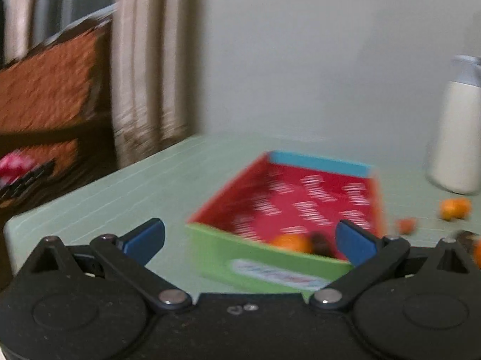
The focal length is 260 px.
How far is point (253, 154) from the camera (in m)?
0.58
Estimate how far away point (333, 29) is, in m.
0.54
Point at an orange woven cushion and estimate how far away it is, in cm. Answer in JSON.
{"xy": [42, 92], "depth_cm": 79.3}
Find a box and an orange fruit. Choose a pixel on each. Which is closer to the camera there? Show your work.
Box: at (288, 192), depth ~ 39.9 cm
Orange fruit: at (290, 242), depth ~ 23.2 cm
Depths: 23.2 < 39.9
Closer to the camera: orange fruit
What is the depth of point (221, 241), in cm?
20.2
